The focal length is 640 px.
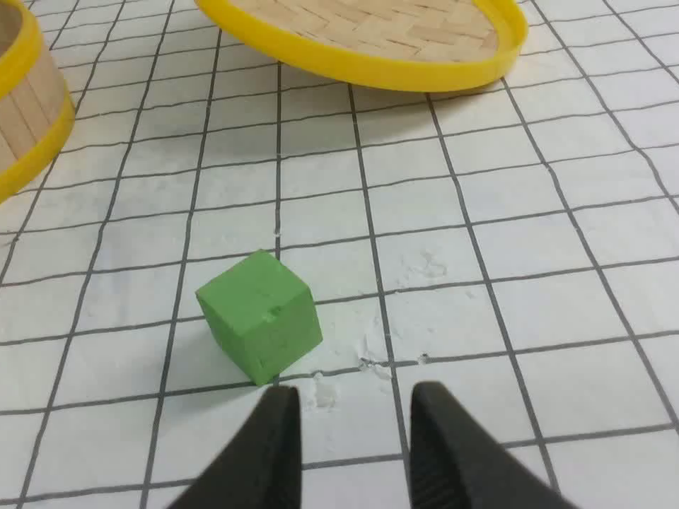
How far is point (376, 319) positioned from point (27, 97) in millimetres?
254

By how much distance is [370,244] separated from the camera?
0.31 m

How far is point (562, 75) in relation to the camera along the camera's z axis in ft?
1.32

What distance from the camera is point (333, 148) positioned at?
376 millimetres

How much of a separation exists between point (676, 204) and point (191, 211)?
0.24 meters

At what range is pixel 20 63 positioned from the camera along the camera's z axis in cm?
36.9

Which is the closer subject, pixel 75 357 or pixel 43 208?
pixel 75 357

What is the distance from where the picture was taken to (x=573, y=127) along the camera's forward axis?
36.1 cm

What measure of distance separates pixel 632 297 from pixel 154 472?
201mm

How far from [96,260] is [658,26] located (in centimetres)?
38.2

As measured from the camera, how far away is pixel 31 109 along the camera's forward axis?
380 millimetres

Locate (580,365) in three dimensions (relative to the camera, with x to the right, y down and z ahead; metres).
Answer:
(0.092, 0.042, 0.247)

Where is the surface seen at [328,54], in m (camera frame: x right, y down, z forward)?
(-0.006, -0.107, 0.345)

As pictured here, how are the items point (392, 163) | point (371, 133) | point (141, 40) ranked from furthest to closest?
point (141, 40) > point (371, 133) > point (392, 163)

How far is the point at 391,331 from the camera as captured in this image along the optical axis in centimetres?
27.0

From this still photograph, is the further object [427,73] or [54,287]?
[427,73]

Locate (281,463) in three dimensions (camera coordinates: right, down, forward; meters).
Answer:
(-0.008, 0.029, 0.089)

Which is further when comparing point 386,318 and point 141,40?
point 141,40

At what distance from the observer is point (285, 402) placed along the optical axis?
0.10 meters

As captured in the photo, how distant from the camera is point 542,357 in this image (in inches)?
9.90

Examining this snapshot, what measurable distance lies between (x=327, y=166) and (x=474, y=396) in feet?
0.56

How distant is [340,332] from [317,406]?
0.04 meters

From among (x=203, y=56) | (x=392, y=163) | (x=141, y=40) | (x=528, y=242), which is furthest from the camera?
(x=141, y=40)
